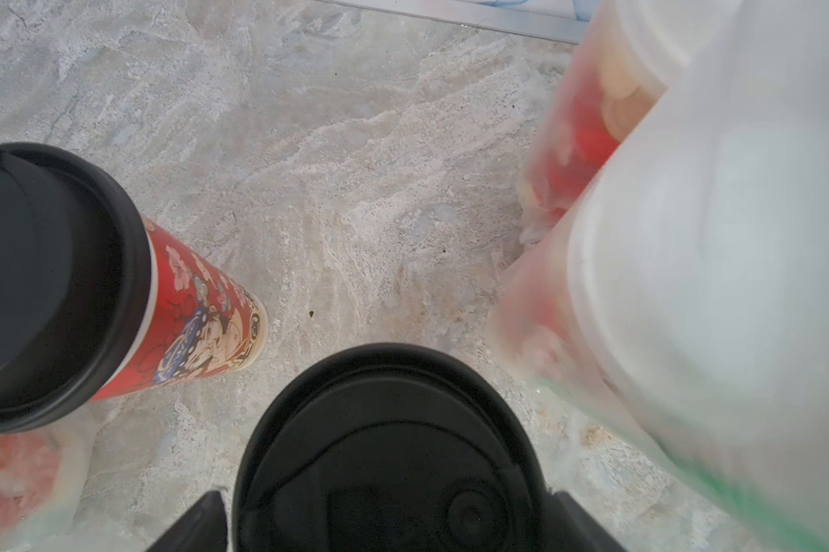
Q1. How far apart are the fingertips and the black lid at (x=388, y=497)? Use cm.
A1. 0.4 cm

